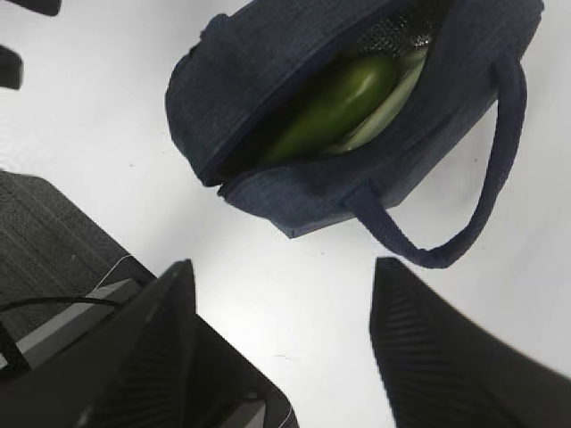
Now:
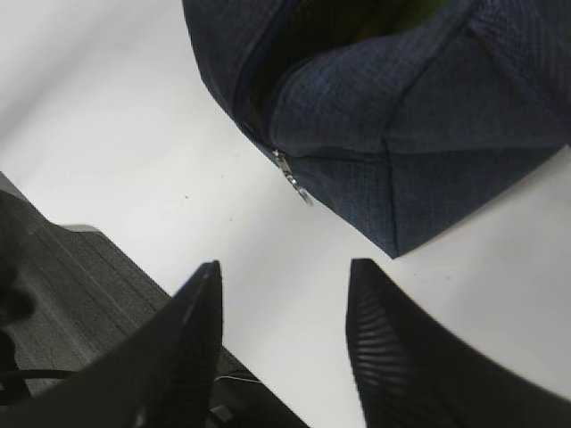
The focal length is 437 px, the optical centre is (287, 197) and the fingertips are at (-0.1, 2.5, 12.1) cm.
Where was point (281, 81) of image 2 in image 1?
[238, 179]
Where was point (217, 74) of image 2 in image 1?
[189, 156]
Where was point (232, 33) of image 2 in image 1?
[205, 137]
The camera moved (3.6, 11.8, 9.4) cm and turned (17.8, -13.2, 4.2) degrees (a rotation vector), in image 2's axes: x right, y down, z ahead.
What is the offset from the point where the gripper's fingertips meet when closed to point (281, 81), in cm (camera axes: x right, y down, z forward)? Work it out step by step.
Same point in image 1: (238, 179)
Lens distortion: small
With the camera's turn undone = (238, 179) rotated by (-17.8, 13.2, -4.2) degrees = (344, 318)
Parallax in y = 318 - 81 = 237 px
Pixels from centre = 318 - 197 = 121 px
Depth = (focal length * move down - pixels from centre * move ahead) / parallax = (437 * 11.8 - 121 * 9.4) / 237 = (5156.6 - 1137.4) / 237 = 4019.2 / 237 = 17.0 cm
Right of the camera = (x - centre x) * depth / focal length = (281 - 287) * 17.0 / 437 = -0.2 cm
Down from the camera = (y - centre y) * depth / focal length = (81 - 197) * 17.0 / 437 = -4.5 cm
Offset = (right, down, depth) - fingertips = (-0.2, -4.5, 17.0) - (-0.1, 2.5, 12.1) = (-0.1, -7.0, 4.9) cm
Would closing now pinch that exact spot? no
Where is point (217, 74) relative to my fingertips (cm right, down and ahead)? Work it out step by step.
Same point in image 1: (189, 156)
Lens distortion: small
With the camera's turn undone = (189, 156) rotated by (-17.8, 13.2, -4.2) degrees = (293, 297)
Parallax in y = 297 - 74 = 223 px
Pixels from centre = 297 - 197 = 100 px
Depth = (focal length * move down - pixels from centre * move ahead) / parallax = (437 * 11.8 - 100 * 9.4) / 223 = (5156.6 - 940) / 223 = 4216.6 / 223 = 18.9 cm
Right of the camera = (x - centre x) * depth / focal length = (217 - 287) * 18.9 / 437 = -3.0 cm
Down from the camera = (y - centre y) * depth / focal length = (74 - 197) * 18.9 / 437 = -5.3 cm
Offset = (right, down, depth) - fingertips = (-3.0, -5.3, 18.9) - (-0.1, 2.5, 12.1) = (-2.9, -7.8, 6.8) cm
Would closing now pinch that exact spot? no
